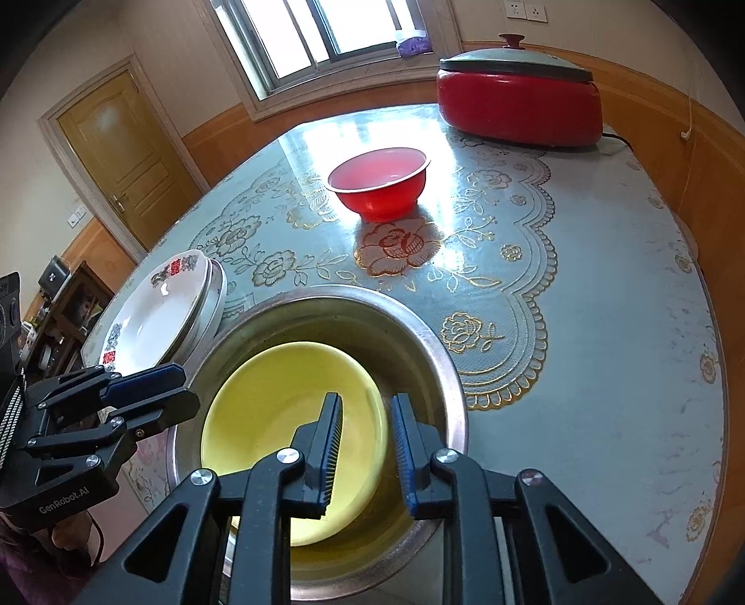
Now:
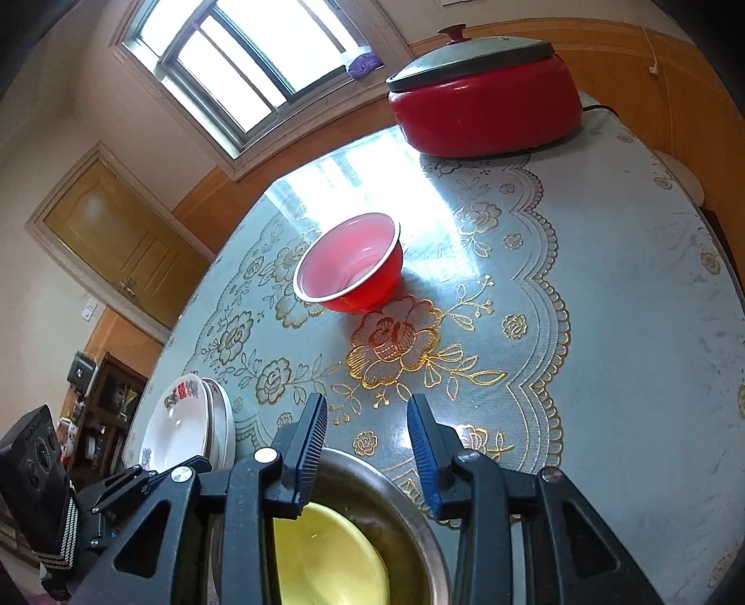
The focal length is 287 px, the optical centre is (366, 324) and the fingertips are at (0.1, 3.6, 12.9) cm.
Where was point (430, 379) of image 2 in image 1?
[433, 275]
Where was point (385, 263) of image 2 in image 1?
[412, 178]
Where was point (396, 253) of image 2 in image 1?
[420, 178]
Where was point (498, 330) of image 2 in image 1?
[497, 252]
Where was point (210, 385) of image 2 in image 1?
[210, 261]
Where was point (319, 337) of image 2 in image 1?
[329, 237]
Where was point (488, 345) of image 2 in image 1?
[487, 260]
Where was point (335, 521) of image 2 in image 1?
[335, 359]
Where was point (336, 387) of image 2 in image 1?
[341, 273]
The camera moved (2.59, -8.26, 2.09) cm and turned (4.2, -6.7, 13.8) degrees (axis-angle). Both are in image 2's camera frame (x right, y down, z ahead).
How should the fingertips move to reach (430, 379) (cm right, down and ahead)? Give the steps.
Same point in image 1: (433, 275)
Lens distortion: small
Without the rotation = (433, 275) rotated by (-4.2, 6.7, -13.8) degrees = (457, 276)
Parallax in y = 276 - 379 = -103 px
Pixels from centre = 276 - 324 = -48 px
Depth = (focal length * move down - pixels from centre * move ahead) / parallax = (287 * (-8.26) - (-48) * 2.09) / (-103) = (-2370.62 - (-100.32)) / (-103) = -2270.3 / (-103) = 22.0 cm
Right of the camera ~ 5.1 cm
Down from the camera ~ 4.3 cm
From the fingertips = (right, down, depth) - fingertips = (5.1, 4.3, 22.0) - (0.1, 3.6, 12.9) = (5.0, 0.7, 9.1) cm
Would closing now pinch that exact spot? no
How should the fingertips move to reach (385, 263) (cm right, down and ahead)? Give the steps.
Same point in image 1: (412, 178)
Lens distortion: too large to triangulate
Depth ~ 22.6 cm
Right of the camera = (x - centre x) * depth / focal length = (385 - 366) * 22.6 / 287 = 1.5 cm
Down from the camera = (y - centre y) * depth / focal length = (263 - 324) * 22.6 / 287 = -4.8 cm
From the fingertips = (right, down, depth) - fingertips = (1.5, -4.8, 22.6) - (0.1, 3.6, 12.9) = (1.4, -8.4, 9.7) cm
Would closing now pinch that exact spot? no
